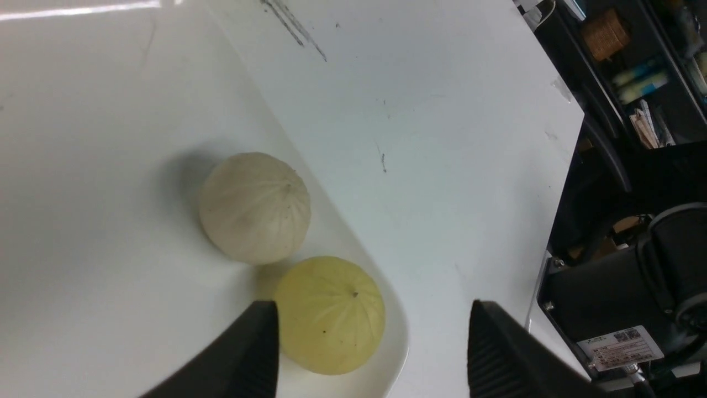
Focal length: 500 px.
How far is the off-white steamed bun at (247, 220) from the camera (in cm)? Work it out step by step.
Actual size ≈ 4.6 cm
Edges: (225, 254), (286, 163)
Size in pixels = √((286 − 225)² + (254 − 163)²) = 110 px
Depth = focal length × actual size / size in pixels = 500 × 4.6 / 110 = 20.9 cm
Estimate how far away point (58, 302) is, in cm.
16.4
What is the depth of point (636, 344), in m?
0.408
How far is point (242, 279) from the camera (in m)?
0.216
